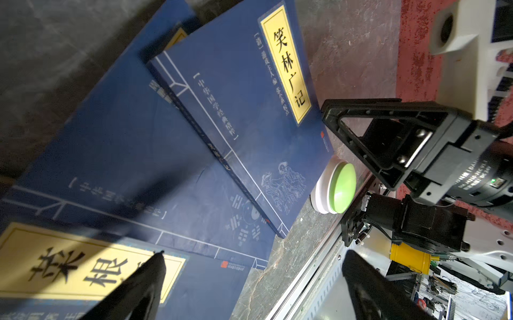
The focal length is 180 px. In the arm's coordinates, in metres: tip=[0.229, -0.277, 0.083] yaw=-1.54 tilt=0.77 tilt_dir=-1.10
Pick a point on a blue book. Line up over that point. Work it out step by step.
Blue book: pixel (234, 75)
Going straight down, the gripper lands at: (207, 221)
Offset right in the picture ≈ 0.023 m
Offset up in the picture ≈ 0.100 m
Picture right, in the arm's axes = (cos(yaw), sin(yaw)) = (cos(-1.54), sin(-1.54)) = (0.031, -1.000)
Picture up, in the arm's axes = (-sin(yaw), cos(yaw)) = (1.000, 0.031)
Move = offset right × picture right + offset up × picture up = 0.023 × (0.031, -1.000) + 0.100 × (1.000, 0.031) = (0.101, -0.020) m
New position = tip + move = (0.229, -0.277) + (0.101, -0.020) = (0.330, -0.297) m
Distance to move = √(0.101² + (-0.020)²) = 0.103 m
Lined up to begin with (within 0.02 m)? 0.103 ≥ 0.02, so no
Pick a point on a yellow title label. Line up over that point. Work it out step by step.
Yellow title label: pixel (54, 264)
Going straight down, the gripper lands at: (207, 221)
Offset right in the picture ≈ -0.078 m
Offset up in the picture ≈ 0.004 m
Picture right, in the arm's axes = (cos(yaw), sin(yaw)) = (cos(-1.54), sin(-1.54)) = (0.031, -1.000)
Picture up, in the arm's axes = (-sin(yaw), cos(yaw)) = (1.000, 0.031)
Move = offset right × picture right + offset up × picture up = -0.078 × (0.031, -1.000) + 0.004 × (1.000, 0.031) = (0.002, 0.078) m
New position = tip + move = (0.229, -0.277) + (0.002, 0.078) = (0.231, -0.199) m
Distance to move = √(0.002² + 0.078²) = 0.078 m
Lined up to begin with (within 0.02 m)? 0.078 ≥ 0.02, so no
